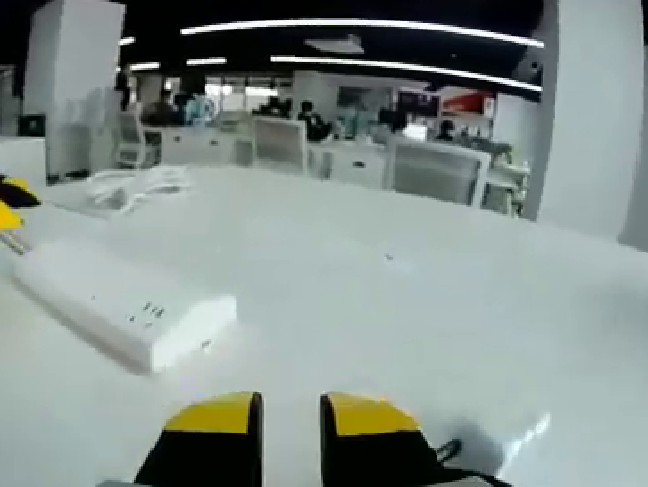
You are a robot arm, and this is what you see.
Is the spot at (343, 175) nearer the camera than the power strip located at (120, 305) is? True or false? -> false
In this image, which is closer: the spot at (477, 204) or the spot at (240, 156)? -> Out of the spot at (477, 204) and the spot at (240, 156), closest to the camera is the spot at (477, 204).
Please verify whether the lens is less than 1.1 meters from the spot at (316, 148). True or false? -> false
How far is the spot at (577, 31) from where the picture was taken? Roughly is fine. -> From where the picture was taken, the spot at (577, 31) is about 1.9 meters away.
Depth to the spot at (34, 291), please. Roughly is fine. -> The distance from the camera to the spot at (34, 291) is 0.3 meters.
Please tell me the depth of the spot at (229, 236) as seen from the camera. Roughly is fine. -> The spot at (229, 236) appears at a camera distance of 0.5 meters.
